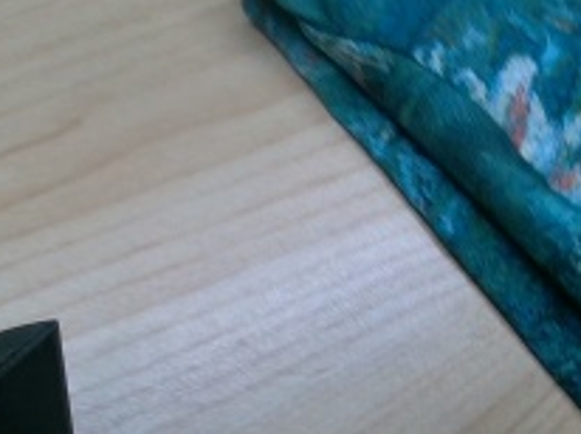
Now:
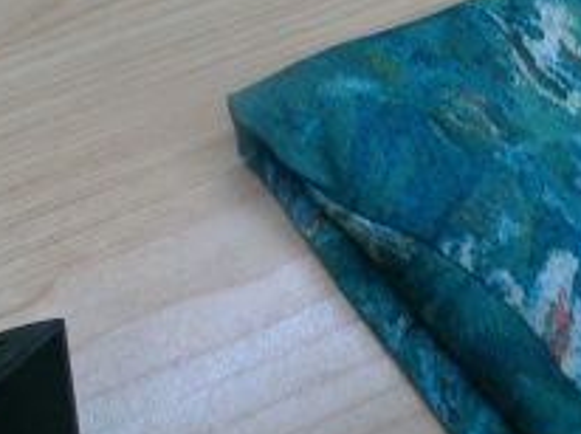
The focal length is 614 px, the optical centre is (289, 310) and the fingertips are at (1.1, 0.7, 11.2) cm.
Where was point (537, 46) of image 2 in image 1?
out of view
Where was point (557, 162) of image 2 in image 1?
[528, 3]
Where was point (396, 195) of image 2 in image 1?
[376, 17]
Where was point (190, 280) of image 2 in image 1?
[199, 111]
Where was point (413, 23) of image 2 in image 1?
out of view
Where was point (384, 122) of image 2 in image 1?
out of view
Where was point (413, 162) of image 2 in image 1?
out of view
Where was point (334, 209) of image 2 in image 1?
[323, 39]
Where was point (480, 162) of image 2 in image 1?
out of view
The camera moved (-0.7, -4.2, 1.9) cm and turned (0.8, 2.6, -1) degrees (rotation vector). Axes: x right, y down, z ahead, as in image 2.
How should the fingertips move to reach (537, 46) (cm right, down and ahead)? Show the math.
Same point in image 1: out of view, so can't triangulate
Depth ≈ 16.0 cm
Right of the camera = (x − centre x) × depth ÷ focal length = (537 − 289) × 16.0 ÷ 614 = 6.5 cm
Down from the camera = (y − centre y) × depth ÷ focal length = (46 − 310) × 16.0 ÷ 614 = -6.9 cm
From the fingertips = (right, down, depth) − fingertips = (6.5, -6.9, 16.0) − (1.1, 0.7, 11.2) = (5.4, -7.6, 4.8) cm
Between the fingers? no
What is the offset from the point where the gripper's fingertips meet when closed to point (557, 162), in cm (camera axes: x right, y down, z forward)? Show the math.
Same point in image 1: (528, 3)
Lens distortion: small
With the camera's turn undone = (528, 3) rotated by (-0.8, -2.6, 1) degrees = (500, 22)
Disparity in y = 22 − 162 = -140 px
Pixels from centre = 22 − 310 = -288 px
Depth = (focal length × move down − pixels from centre × move ahead) ÷ disparity = (614 × (-4.2) − (-288) × 1.9) ÷ (-140) = (-2578.8 − (-547.2)) ÷ (-140) = -2031.6 ÷ (-140) = 14.5 cm
Right of the camera = (x − centre x) × depth ÷ focal length = (557 − 289) × 14.5 ÷ 614 = 6.3 cm
Down from the camera = (y − centre y) × depth ÷ focal length = (162 − 310) × 14.5 ÷ 614 = -3.5 cm
From the fingertips = (right, down, depth) − fingertips = (6.3, -3.5, 14.5) − (1.1, 0.7, 11.2) = (5.2, -4.2, 3.3) cm
Between the fingers? no
